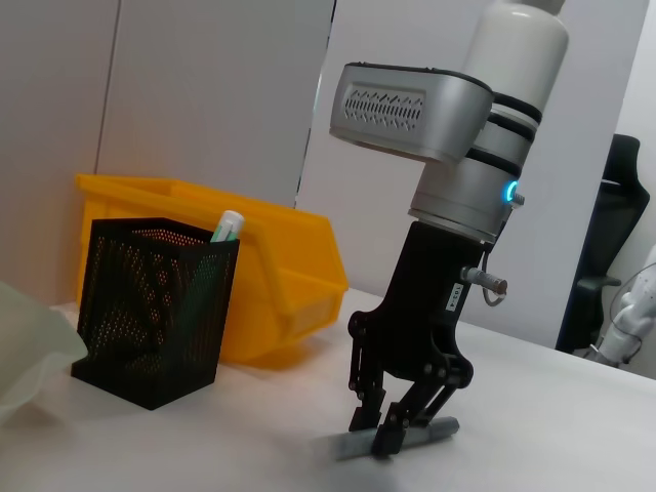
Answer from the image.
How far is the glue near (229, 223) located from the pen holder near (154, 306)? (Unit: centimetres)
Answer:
about 7.9 centimetres
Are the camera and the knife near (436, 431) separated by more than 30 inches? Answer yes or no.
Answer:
no
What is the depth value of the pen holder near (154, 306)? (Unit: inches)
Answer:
about 15.6 inches
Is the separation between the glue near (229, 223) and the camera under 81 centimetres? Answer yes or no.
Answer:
yes
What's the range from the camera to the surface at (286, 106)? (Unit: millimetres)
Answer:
about 840 millimetres
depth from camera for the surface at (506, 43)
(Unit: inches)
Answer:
about 13.1 inches
